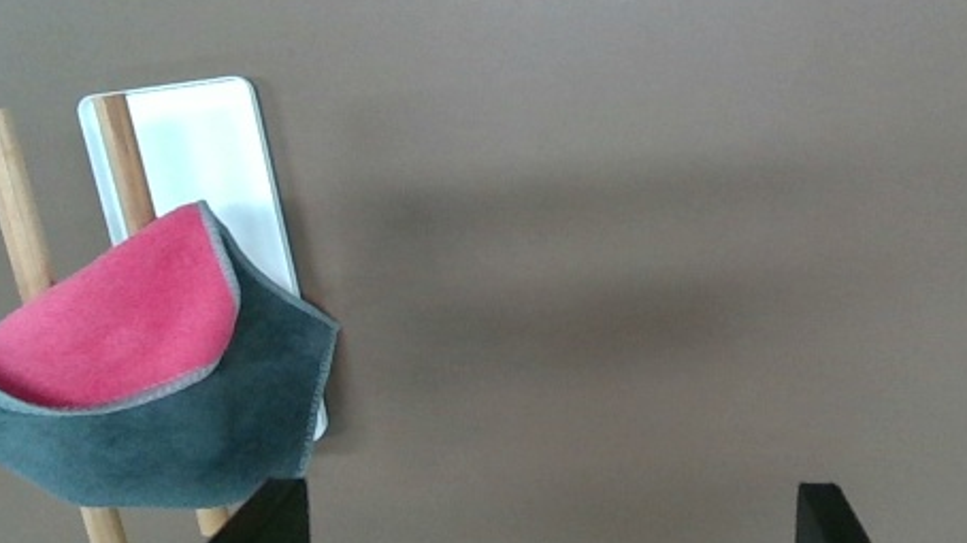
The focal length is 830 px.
(1) If this photo were mirrored side-to-side, on which side of centre would the cloth @ 137,380 be: left or right? Answer in JSON.
Solution: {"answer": "right"}
(2) If you swept your gaze across the photo from one side edge to the other, which edge, left or right, should you start from to reach the cloth @ 137,380 as early as possible? Answer in JSON.
Solution: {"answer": "left"}
